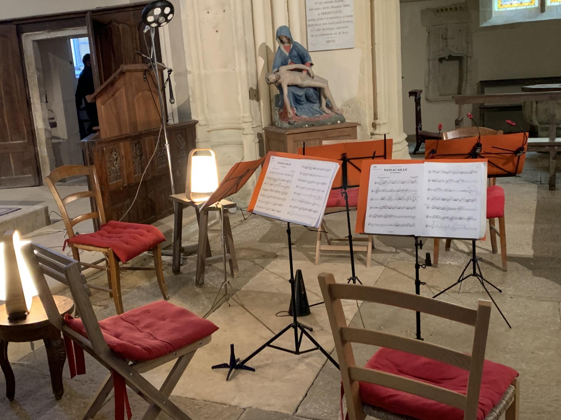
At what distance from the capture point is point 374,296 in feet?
5.21

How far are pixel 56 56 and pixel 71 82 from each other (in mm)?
440

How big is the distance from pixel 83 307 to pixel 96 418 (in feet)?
2.73

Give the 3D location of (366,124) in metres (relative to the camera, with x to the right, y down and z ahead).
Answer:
(0.92, -0.91, 6.35)

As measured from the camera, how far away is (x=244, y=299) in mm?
3801

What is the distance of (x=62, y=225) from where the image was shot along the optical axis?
593 cm

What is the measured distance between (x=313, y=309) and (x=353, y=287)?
195 centimetres

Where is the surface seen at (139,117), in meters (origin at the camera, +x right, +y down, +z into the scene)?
(-1.18, -0.78, 4.97)

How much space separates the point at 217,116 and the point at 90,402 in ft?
13.5

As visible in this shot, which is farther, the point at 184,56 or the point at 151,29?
the point at 184,56

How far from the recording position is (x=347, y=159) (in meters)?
3.52

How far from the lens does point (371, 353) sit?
300cm

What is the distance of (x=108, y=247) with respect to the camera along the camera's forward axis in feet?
11.5

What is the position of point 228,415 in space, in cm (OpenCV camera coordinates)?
(-22, 87, 254)

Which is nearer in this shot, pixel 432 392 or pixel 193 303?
pixel 432 392

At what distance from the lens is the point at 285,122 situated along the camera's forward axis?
222 inches

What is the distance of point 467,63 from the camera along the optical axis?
10.4 m

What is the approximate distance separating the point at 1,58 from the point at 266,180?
6.24 meters

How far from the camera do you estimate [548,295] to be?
11.6 feet

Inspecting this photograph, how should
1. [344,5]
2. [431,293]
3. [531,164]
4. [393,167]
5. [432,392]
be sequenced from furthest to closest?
[531,164] > [344,5] > [431,293] > [393,167] > [432,392]

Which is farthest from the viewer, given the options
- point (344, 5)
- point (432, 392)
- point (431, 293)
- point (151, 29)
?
point (344, 5)

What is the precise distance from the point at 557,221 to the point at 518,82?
233 inches

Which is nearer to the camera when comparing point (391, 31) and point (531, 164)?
point (391, 31)
